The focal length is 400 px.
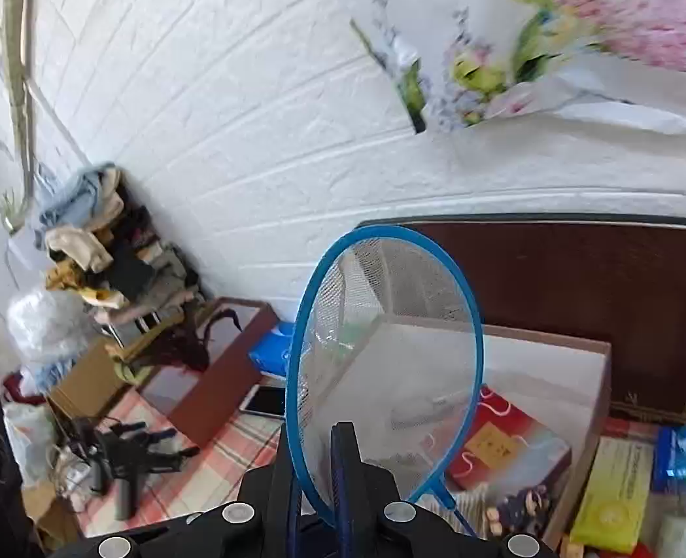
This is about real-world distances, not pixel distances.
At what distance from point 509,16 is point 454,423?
0.684 feet

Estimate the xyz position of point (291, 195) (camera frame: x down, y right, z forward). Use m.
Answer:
(-0.108, -0.064, 0.506)

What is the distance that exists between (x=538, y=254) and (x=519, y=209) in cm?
4.4

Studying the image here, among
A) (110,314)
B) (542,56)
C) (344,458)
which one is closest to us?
(344,458)

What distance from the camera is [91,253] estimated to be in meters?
0.67

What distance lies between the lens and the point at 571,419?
0.39 m

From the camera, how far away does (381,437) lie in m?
0.13

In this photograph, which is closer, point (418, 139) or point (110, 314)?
point (418, 139)

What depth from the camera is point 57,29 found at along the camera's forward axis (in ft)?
1.60

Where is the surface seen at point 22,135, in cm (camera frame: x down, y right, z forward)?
(-47.5, -94.4, 87.8)

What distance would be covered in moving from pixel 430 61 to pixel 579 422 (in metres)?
0.40

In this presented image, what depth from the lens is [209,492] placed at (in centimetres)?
56.7

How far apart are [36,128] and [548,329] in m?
1.29

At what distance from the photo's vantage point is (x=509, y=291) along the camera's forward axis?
37.7 cm

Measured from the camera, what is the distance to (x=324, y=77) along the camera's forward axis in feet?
1.17

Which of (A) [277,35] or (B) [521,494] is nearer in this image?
(B) [521,494]

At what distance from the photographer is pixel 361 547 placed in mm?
65

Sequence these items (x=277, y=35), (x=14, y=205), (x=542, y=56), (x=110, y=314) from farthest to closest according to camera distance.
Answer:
(x=14, y=205), (x=110, y=314), (x=277, y=35), (x=542, y=56)

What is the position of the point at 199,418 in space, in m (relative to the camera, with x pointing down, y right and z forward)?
(0.246, -0.254, 0.654)

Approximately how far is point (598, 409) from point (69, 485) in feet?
3.50

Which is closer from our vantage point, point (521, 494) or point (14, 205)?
point (521, 494)

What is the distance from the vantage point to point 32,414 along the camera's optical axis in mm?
1033
